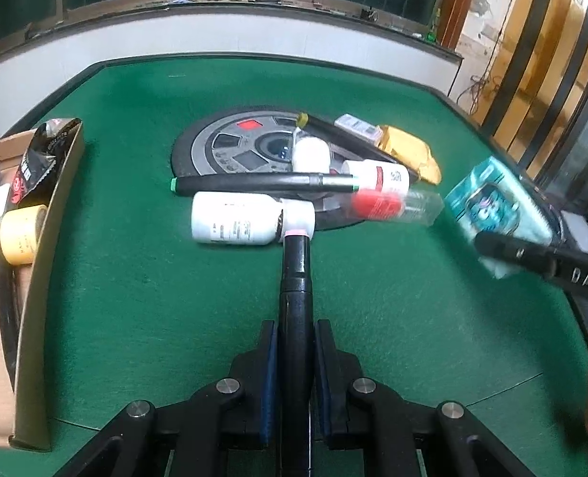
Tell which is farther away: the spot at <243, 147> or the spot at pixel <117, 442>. The spot at <243, 147>
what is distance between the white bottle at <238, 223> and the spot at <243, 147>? 13.9 cm
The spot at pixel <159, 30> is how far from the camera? 93.0 cm
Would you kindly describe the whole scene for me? Several small items, including white bottles, dark pens or markers and a yellow package, are gathered on a green table around a dark round object. An open box holding more items is at the left edge, and a black gripper reaches in from the bottom. Another dark arm or gripper is at the right, next to a shiny teal and white packet.
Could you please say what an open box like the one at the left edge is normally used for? It is normally used for holding or storing items.
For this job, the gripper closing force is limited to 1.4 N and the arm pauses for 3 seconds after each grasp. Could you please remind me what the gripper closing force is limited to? 1.4 N
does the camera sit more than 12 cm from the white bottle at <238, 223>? Yes
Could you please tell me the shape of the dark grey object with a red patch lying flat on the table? Round, like a disc
